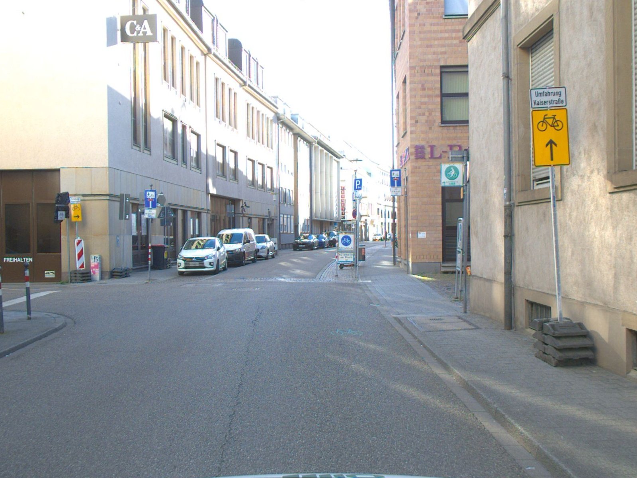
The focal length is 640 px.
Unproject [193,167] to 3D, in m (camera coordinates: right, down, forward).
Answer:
(-6.97, -3.76, 35.52)

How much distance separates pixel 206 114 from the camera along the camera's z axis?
39.0 metres

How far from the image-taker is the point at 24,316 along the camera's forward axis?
42.6 feet

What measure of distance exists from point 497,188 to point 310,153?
64945mm

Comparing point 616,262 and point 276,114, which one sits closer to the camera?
point 616,262

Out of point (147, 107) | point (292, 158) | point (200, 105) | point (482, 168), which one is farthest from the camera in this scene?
point (292, 158)

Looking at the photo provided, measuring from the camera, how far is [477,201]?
39.4ft

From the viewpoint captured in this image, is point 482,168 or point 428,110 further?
point 428,110

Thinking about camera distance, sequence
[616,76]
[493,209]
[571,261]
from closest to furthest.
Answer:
[616,76] < [571,261] < [493,209]

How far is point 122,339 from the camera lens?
9.77 metres

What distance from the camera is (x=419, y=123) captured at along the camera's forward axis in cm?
2379

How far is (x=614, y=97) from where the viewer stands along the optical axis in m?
6.89

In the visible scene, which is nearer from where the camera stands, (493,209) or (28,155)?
(493,209)

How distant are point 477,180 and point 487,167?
31.2 inches

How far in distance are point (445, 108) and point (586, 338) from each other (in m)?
18.2

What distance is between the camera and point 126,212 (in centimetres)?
2432

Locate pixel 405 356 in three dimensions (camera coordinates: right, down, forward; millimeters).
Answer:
(1103, 1433, 8254)

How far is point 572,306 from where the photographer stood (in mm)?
7853

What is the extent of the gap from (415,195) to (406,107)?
4.46m

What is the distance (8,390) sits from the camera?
656 centimetres

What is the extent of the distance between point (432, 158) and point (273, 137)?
114 ft

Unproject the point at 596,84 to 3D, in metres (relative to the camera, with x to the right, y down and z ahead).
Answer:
(3.05, -1.61, 7.13)

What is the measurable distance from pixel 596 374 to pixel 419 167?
57.3 ft
